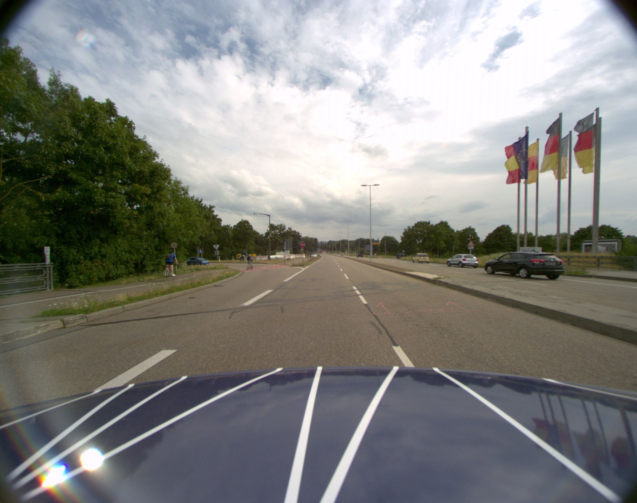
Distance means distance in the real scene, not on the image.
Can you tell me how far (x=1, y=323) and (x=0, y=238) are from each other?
4670mm

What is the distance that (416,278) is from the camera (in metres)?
11.6

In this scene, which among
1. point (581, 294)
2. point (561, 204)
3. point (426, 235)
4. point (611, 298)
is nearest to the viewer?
point (611, 298)

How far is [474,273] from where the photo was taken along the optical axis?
14.8 meters

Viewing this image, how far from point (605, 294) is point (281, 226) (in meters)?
70.2

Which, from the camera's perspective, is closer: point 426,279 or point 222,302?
point 222,302

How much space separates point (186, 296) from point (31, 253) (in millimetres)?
6127

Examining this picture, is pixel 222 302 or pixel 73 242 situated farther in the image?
pixel 73 242

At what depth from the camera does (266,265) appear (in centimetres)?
3185

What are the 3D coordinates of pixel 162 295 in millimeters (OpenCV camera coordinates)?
(-5903, 1667, 8540)

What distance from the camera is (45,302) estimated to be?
7161mm

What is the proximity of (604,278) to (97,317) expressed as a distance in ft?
76.7

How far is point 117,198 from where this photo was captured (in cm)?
917

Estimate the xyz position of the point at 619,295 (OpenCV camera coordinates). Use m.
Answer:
(10.08, 1.49, 7.45)

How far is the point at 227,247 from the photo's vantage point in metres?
69.5

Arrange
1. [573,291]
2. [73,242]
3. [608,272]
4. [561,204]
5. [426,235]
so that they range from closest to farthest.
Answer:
[573,291] → [73,242] → [608,272] → [561,204] → [426,235]

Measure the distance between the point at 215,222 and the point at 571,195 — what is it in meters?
63.3

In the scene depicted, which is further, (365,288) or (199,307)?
(365,288)

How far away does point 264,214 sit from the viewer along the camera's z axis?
1428 inches

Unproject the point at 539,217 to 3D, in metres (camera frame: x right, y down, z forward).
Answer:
(36.15, -5.48, 36.77)

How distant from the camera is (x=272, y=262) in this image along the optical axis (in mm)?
36130

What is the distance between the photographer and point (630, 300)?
6.70 m

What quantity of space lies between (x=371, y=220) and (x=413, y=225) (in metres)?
56.1
